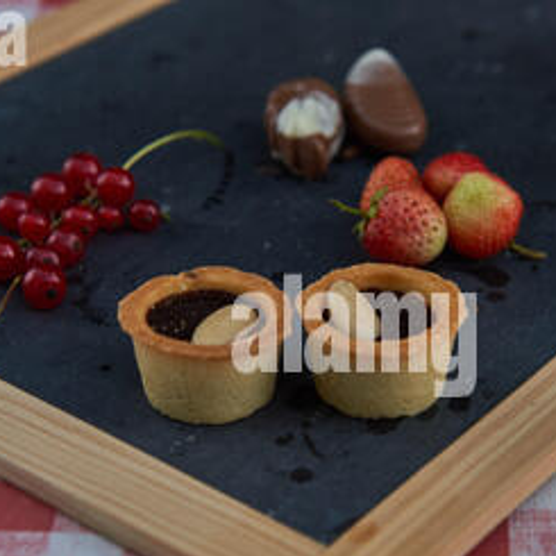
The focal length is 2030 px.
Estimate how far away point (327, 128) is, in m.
0.570
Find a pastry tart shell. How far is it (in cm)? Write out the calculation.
Location: (200, 364)
Edge pixels: (162, 275), (234, 420)
Span in the image = sqrt((234 - 162)**2 + (420 - 275)**2) = 162 px
Physical span ~ 3.8 cm
Depth = focal length * physical span / span in the image = 2030 * 3.8 / 162 = 47.6 cm
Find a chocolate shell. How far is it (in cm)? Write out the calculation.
Location: (384, 105)
Edge pixels: (361, 55), (407, 153)
Span in the image = sqrt((407 - 361)**2 + (153 - 55)**2) = 108 px
Physical span ~ 3.1 cm
Depth = focal length * physical span / span in the image = 2030 * 3.1 / 108 = 58.3 cm
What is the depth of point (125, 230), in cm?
55.2
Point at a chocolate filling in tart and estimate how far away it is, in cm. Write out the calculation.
Location: (187, 312)
Edge pixels: (150, 325), (232, 293)
Span in the image = sqrt((232 - 150)**2 + (325 - 293)**2) = 88 px
Physical span ~ 2.1 cm
Depth = focal length * physical span / span in the image = 2030 * 2.1 / 88 = 48.4 cm
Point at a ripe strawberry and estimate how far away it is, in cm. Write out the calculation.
Location: (482, 214)
Edge pixels: (477, 257), (486, 173)
Span in the image = sqrt((486 - 477)**2 + (257 - 173)**2) = 84 px
Physical span ~ 2.2 cm
Depth = focal length * physical span / span in the image = 2030 * 2.2 / 84 = 53.2 cm
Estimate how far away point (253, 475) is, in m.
0.468
